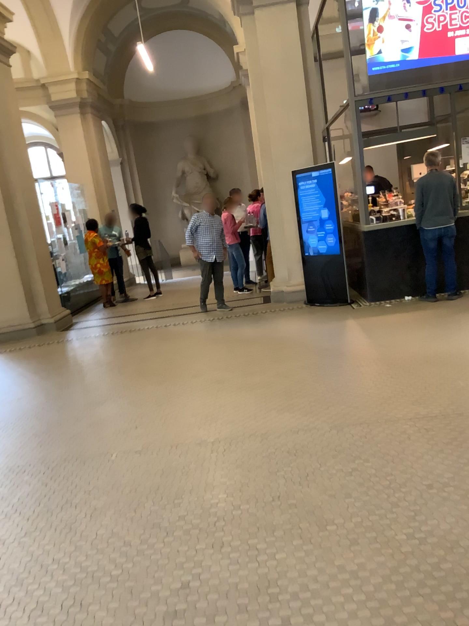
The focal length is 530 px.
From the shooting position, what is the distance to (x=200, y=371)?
4.84 m

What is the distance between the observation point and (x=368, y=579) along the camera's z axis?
199 cm

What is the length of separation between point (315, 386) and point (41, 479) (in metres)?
2.05

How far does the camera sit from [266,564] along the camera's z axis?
7.06ft

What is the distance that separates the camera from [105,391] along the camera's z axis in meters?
4.68

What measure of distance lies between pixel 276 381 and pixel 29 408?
2.12 meters

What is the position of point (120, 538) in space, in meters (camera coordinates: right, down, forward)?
(-0.55, 1.07, 2.48)

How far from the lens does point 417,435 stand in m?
3.04

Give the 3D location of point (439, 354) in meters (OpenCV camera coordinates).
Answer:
(1.68, 0.36, 4.31)

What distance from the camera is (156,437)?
355 centimetres

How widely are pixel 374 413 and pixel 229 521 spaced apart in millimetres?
1364

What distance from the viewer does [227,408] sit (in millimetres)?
3885

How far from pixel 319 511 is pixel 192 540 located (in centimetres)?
60

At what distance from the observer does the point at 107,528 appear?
2.57 m

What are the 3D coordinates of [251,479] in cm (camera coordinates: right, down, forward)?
(9, 90, 283)

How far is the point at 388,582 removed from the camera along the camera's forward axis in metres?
1.97

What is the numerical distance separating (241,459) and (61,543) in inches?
41.7
